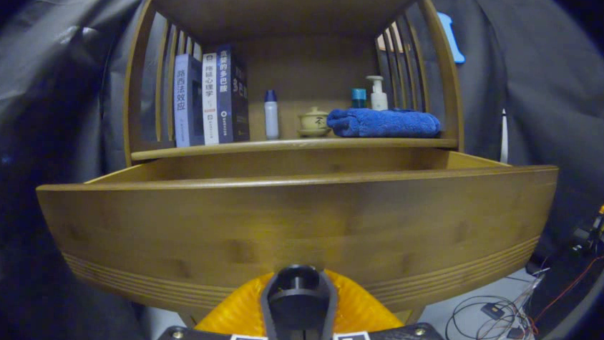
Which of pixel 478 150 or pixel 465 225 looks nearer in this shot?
pixel 465 225

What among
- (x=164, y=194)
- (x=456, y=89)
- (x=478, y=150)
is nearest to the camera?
(x=164, y=194)

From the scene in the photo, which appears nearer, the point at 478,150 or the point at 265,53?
the point at 265,53

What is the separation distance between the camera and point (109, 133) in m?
0.531

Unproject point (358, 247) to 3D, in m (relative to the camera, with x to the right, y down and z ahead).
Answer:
(0.036, 0.055, 0.136)

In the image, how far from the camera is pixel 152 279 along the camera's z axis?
0.135 meters

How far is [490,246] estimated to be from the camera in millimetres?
145

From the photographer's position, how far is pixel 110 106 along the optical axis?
1.706 ft

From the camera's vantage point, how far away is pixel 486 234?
5.59 inches

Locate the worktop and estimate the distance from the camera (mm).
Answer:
(294, 144), 323 mm

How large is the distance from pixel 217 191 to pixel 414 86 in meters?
0.497

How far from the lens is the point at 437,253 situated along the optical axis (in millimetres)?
141

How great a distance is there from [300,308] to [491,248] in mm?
175

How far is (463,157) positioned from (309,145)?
0.229m

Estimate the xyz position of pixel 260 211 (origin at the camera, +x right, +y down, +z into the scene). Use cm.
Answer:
(-2.3, 2.7, 12.9)

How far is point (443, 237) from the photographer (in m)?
0.139

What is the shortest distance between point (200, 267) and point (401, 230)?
137 millimetres

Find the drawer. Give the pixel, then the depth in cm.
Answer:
(294,226), 13.2 cm

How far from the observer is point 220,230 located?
0.429ft
